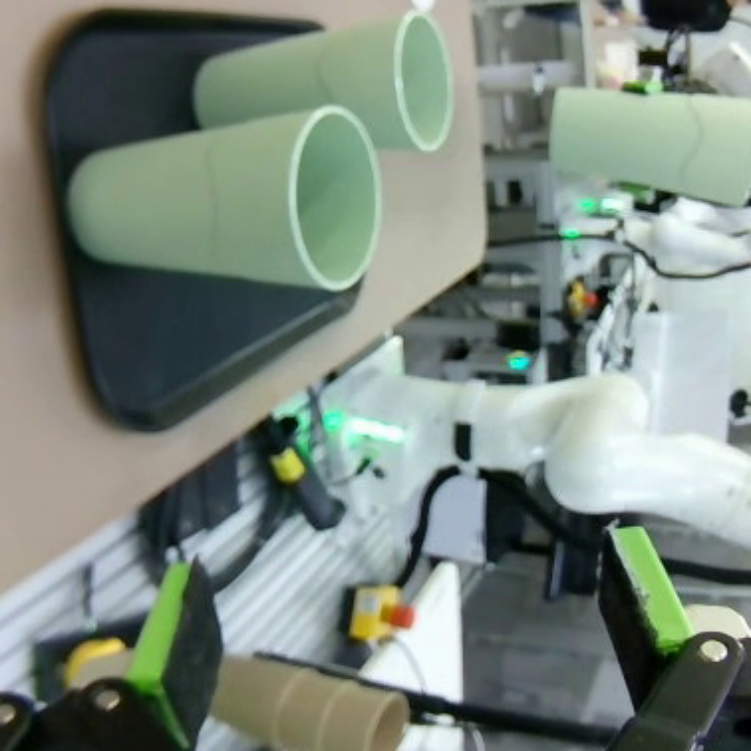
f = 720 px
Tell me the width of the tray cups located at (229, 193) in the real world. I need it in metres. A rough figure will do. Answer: In reality, the tray cups located at (229, 193) is 0.07 metres wide.
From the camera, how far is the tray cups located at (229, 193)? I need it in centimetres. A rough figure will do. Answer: The camera is separated from the tray cups located at (229, 193) by 32 centimetres.
